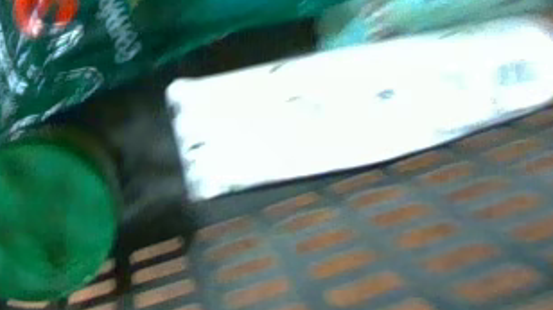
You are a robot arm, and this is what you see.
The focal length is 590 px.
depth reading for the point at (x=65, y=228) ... 222 mm
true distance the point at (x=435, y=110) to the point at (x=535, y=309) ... 132 mm
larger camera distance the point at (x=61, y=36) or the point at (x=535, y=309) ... The point at (x=61, y=36)
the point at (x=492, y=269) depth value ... 208 mm
